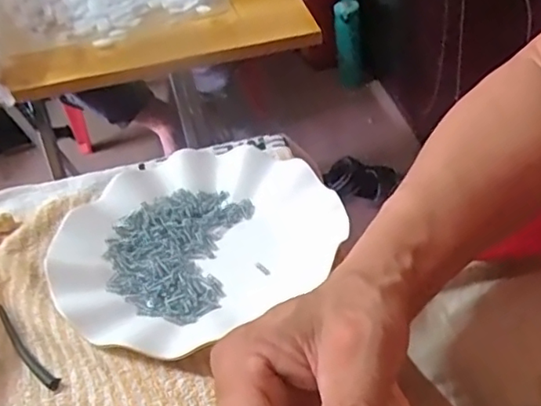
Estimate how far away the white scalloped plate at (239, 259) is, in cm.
40.4
